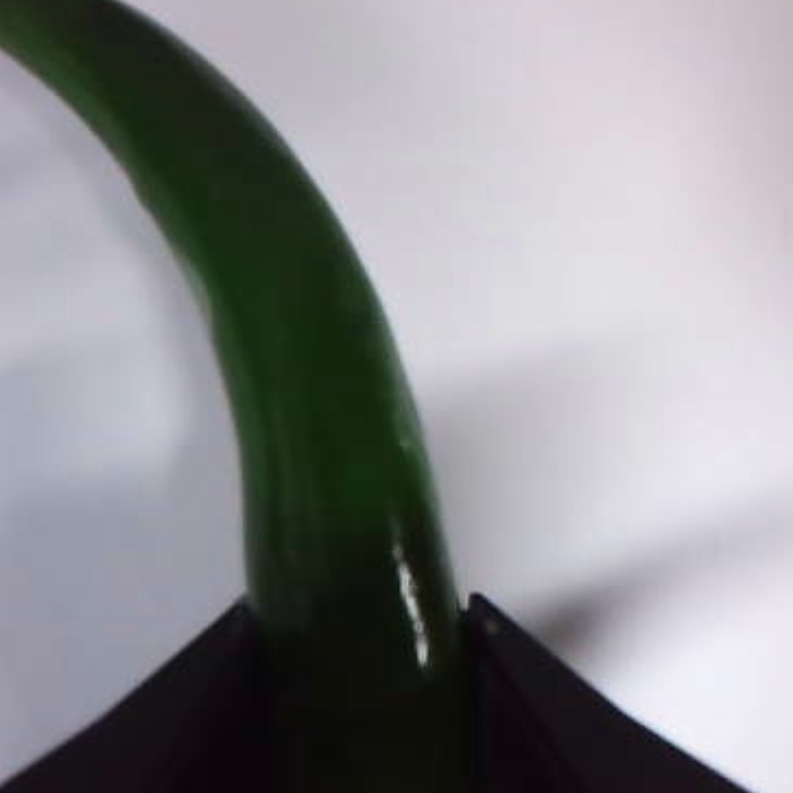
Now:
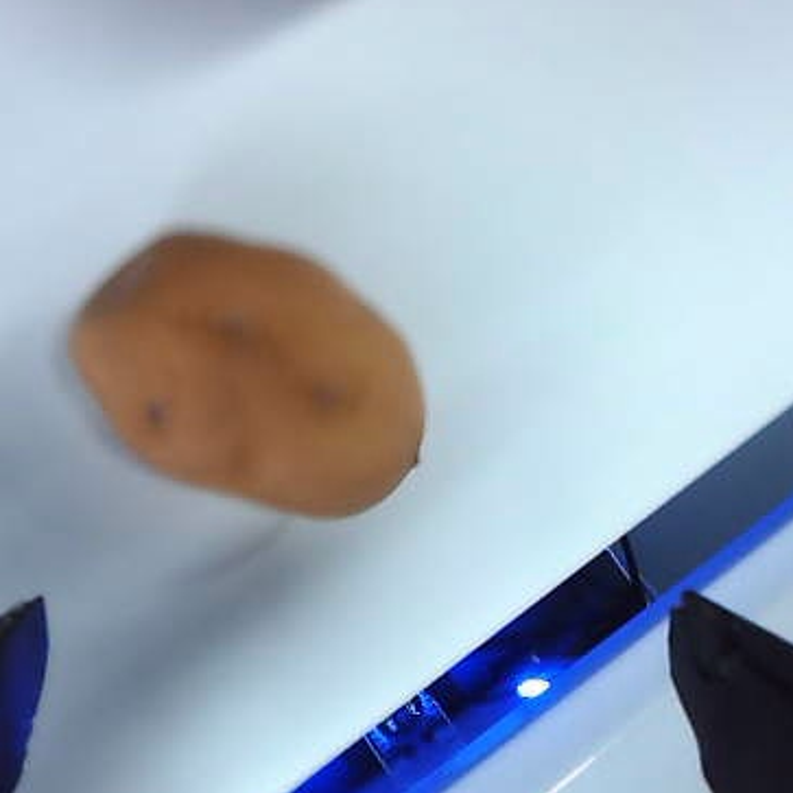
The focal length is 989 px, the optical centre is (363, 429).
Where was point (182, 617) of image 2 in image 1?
out of view
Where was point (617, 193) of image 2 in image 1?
out of view
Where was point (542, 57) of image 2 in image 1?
out of view
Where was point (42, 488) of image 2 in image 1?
out of view
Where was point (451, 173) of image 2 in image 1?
out of view
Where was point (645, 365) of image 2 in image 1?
out of view
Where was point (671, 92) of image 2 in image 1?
out of view
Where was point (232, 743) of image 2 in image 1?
out of view
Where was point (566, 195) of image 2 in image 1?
out of view
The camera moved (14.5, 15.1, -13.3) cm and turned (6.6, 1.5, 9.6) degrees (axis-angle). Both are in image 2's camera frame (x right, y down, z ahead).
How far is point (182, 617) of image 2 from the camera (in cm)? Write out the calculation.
Same point in image 1: out of view, so can't triangulate
Depth: about 27.6 cm
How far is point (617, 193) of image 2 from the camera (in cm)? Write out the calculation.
Same point in image 1: out of view, so can't triangulate
Depth: about 32.0 cm
